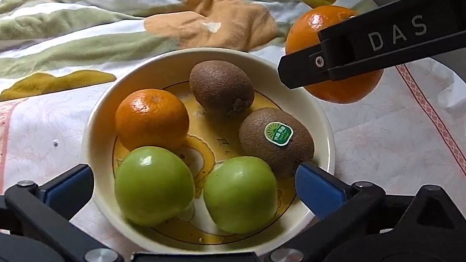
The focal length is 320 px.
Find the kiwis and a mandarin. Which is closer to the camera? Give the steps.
Kiwis: at (220, 87), depth ≈ 26.1 cm
Mandarin: at (152, 119), depth ≈ 23.3 cm
Compare the depths: 23.3 < 26.1
Closer to the camera: mandarin
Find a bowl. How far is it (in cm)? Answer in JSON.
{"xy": [319, 114], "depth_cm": 25.3}
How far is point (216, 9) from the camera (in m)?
0.719
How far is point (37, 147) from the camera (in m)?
0.272
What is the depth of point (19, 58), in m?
0.637
